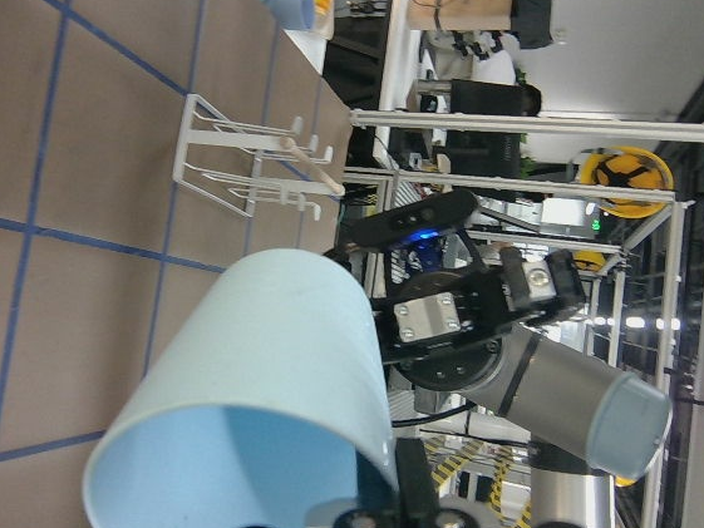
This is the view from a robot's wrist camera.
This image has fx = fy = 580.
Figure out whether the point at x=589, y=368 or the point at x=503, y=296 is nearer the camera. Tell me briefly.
The point at x=503, y=296 is the nearer one.
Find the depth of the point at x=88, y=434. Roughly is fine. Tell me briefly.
That's 0.73 meters.
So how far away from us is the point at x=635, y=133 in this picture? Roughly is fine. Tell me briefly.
It's 1.38 meters away.
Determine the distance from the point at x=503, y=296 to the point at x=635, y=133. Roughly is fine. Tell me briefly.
Around 1.27 meters.
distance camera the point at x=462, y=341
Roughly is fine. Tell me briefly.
It's 0.33 meters away.
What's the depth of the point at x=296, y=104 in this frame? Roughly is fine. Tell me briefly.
I'd estimate 1.20 meters.
